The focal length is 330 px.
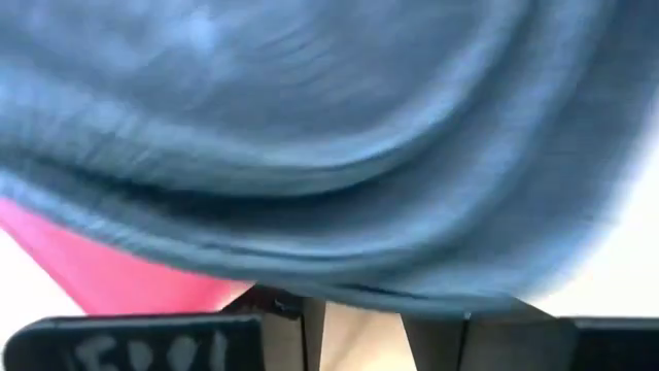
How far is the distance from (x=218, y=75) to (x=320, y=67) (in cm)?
4.7

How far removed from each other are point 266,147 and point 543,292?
0.128 m

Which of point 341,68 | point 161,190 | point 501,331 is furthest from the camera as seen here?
point 341,68

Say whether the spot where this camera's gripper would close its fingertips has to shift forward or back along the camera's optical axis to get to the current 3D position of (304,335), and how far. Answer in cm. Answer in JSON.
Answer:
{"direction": "back", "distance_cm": 4.2}

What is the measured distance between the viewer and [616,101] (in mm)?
147

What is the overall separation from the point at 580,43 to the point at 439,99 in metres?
0.070

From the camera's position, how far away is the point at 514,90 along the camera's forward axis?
0.480 feet

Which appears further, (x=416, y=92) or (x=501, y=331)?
(x=416, y=92)

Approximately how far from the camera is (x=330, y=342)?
132 millimetres

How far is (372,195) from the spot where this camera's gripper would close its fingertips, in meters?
0.031

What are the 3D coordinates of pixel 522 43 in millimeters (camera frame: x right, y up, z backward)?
(86, 65, -150)

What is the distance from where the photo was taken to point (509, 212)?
13.7 centimetres

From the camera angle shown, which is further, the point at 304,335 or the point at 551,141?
the point at 551,141

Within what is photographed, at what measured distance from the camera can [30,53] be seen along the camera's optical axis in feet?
0.487

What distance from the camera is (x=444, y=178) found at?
13.8cm

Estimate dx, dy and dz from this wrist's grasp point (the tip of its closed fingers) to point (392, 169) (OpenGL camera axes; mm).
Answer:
(15, 27, -30)

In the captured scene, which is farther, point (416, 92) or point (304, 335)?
point (416, 92)

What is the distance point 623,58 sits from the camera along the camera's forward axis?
147 mm

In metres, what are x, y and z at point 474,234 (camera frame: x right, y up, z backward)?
(0.057, -0.018, -0.133)

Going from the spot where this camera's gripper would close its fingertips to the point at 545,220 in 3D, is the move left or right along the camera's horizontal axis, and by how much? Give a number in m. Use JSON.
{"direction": "right", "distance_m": 0.080}

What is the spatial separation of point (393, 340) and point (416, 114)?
3.70 inches

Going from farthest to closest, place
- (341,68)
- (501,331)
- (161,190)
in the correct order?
1. (341,68)
2. (161,190)
3. (501,331)

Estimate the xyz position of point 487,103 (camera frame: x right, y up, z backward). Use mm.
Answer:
(68, 37, -145)

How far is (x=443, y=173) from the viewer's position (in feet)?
0.455

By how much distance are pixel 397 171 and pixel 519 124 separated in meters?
0.057

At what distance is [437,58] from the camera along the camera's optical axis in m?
0.151

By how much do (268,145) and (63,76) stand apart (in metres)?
0.099
